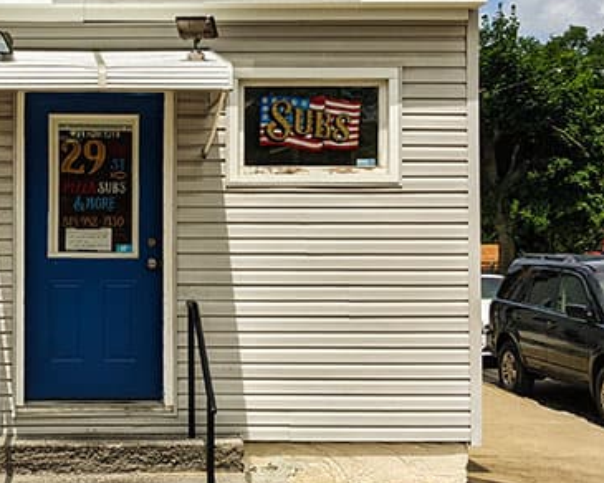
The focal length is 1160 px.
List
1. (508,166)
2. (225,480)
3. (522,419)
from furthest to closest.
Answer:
(508,166) → (522,419) → (225,480)

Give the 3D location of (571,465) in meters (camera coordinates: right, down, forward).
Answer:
(2.18, 1.82, 9.90)

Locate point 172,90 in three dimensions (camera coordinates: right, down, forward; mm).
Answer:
(-725, -853, 6463)

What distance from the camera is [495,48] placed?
39.8 metres

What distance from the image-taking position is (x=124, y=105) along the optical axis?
7461mm

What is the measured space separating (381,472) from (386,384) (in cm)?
56

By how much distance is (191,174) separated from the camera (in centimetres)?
737

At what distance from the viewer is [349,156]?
24.8ft

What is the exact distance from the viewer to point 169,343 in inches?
289

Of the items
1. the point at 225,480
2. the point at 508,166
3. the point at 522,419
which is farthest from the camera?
the point at 508,166

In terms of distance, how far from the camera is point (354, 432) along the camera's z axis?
7536mm

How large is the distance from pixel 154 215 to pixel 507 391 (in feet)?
27.4

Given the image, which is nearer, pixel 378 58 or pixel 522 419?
pixel 378 58

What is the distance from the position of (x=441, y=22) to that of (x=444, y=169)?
3.11 feet

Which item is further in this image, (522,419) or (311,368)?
(522,419)

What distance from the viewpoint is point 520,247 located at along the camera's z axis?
42026 mm

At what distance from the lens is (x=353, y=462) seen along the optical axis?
7550mm

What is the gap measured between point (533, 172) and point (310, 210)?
33.9 m

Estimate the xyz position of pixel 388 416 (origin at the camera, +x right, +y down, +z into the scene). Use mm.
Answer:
(539, 1108, 7572)

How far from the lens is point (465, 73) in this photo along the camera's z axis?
757cm

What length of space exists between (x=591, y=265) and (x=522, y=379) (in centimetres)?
208

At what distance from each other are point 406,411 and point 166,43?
2.80m
